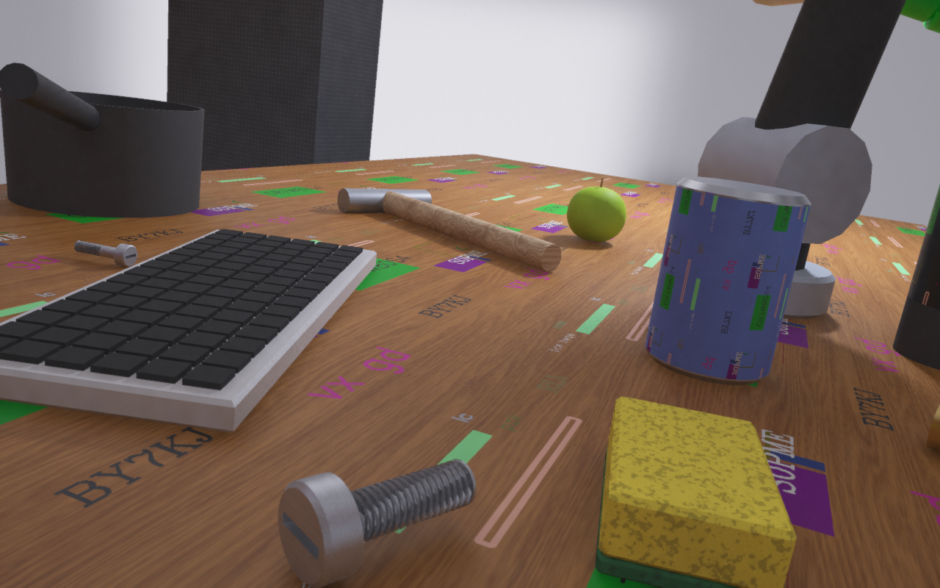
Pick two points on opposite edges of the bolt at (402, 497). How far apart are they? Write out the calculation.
Real size ≈ 6.3 cm
Edge pixels: (282, 543), (471, 471)
Apparent size = √((471 - 282)² + (543 - 471)²) = 202 px
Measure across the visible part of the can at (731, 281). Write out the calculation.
Real size ≈ 7.1 cm
Edge pixels: (660, 268), (788, 293)
Apparent size = √((788 - 660)² + (293 - 268)²) = 130 px
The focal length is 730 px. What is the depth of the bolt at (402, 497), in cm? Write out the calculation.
Distance = focal length · real size / apparent size = 730 · 6.3 / 202 = 22.8 cm
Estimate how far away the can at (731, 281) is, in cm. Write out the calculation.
Distance = focal length · real size / apparent size = 730 · 7.1 / 130 = 39.9 cm
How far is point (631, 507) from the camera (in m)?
0.224
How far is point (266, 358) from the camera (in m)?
0.334
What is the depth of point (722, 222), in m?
0.394
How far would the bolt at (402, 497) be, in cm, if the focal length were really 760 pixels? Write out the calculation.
Distance = focal length · real size / apparent size = 760 · 6.3 / 202 = 23.7 cm
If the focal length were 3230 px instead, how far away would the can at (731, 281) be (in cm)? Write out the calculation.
Distance = focal length · real size / apparent size = 3230 · 7.1 / 130 = 176.4 cm
